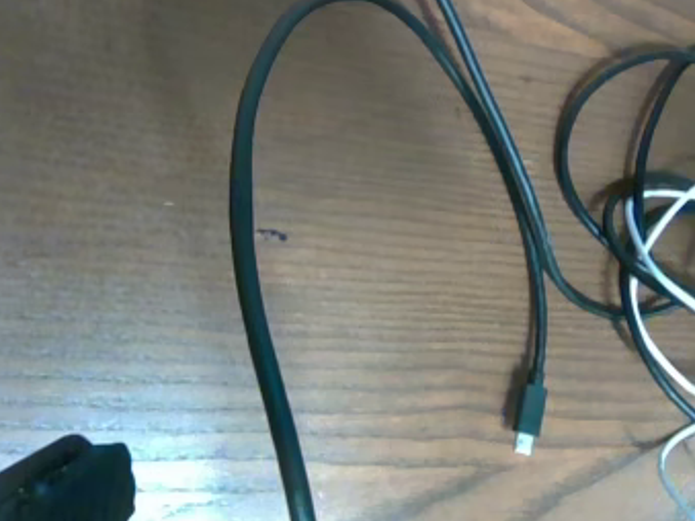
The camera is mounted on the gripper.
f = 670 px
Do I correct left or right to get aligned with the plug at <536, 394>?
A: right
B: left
A
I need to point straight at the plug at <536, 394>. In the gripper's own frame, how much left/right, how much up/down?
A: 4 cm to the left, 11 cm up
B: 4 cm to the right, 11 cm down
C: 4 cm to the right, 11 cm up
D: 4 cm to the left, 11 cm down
B
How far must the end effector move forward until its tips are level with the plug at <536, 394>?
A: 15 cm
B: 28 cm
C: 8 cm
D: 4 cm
A
